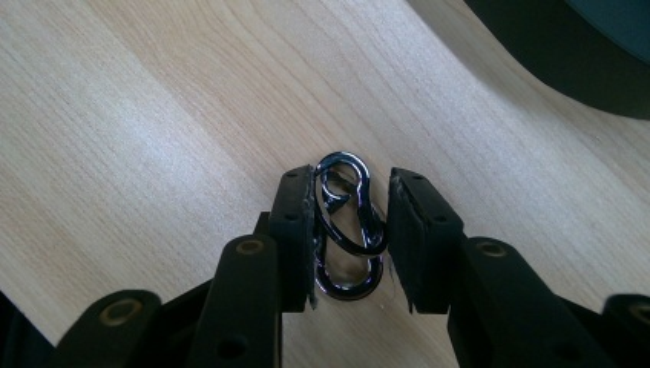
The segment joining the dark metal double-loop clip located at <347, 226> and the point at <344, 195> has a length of 0.010 m.
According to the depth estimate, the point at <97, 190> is 0.116 m from the camera.
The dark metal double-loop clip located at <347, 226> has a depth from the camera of 0.103 m.
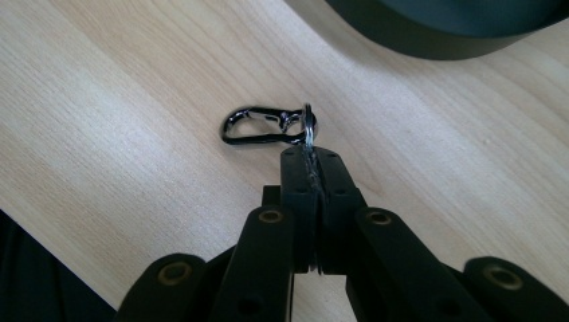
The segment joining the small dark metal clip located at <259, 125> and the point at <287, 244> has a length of 0.091 m.
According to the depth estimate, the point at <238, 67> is 0.146 m from the camera.
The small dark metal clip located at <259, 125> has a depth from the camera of 0.146 m.
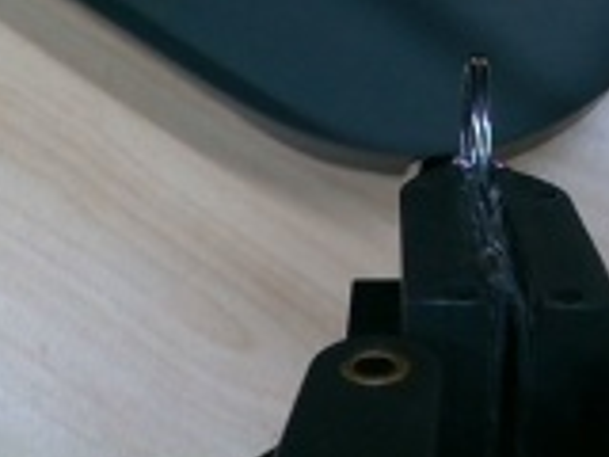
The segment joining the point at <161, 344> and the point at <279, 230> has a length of 0.043 m.
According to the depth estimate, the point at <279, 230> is 0.227 m from the camera.
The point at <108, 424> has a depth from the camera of 0.226 m.
